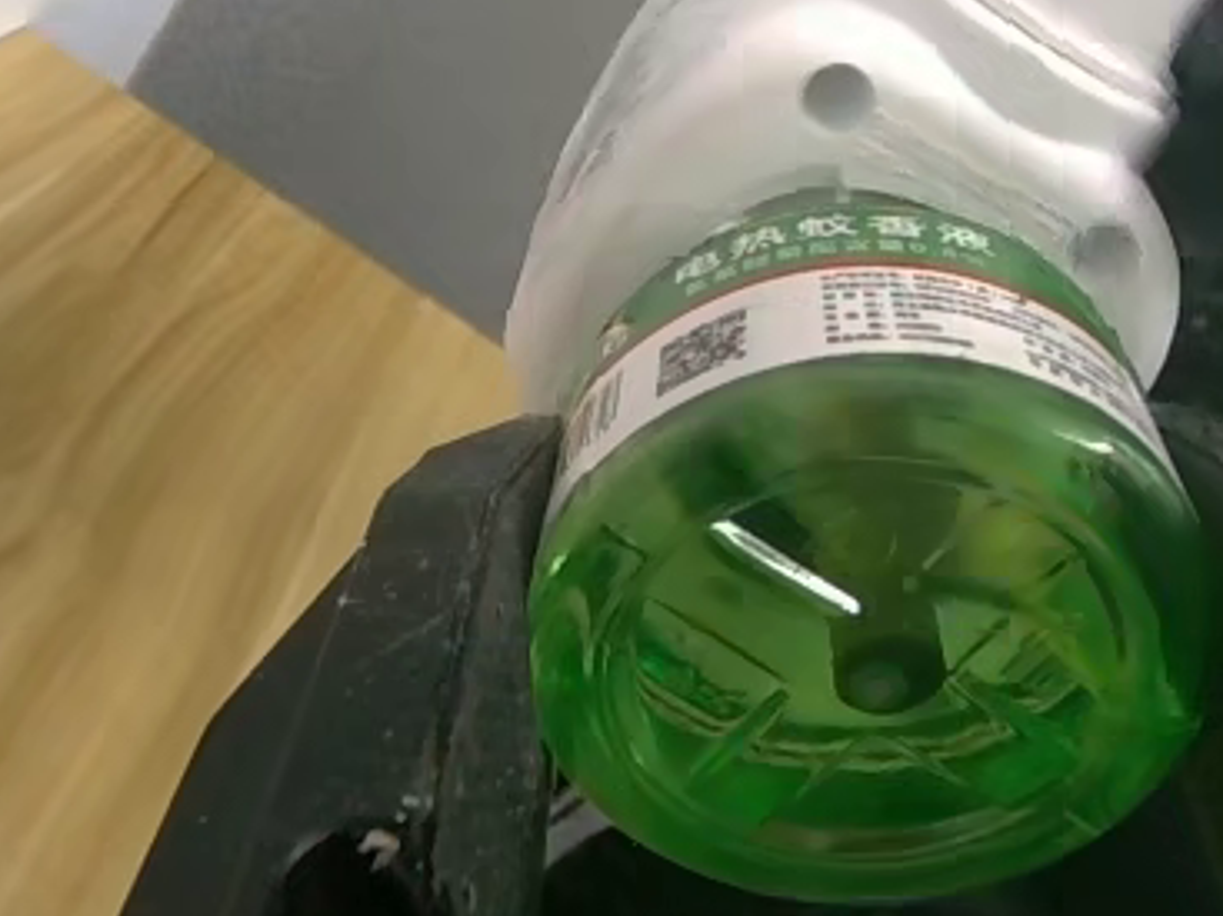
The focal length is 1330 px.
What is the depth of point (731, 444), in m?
0.076
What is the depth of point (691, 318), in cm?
8.5
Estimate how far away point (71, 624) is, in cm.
34.3
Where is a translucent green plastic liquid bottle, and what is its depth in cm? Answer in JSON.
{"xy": [864, 604], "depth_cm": 8.0}
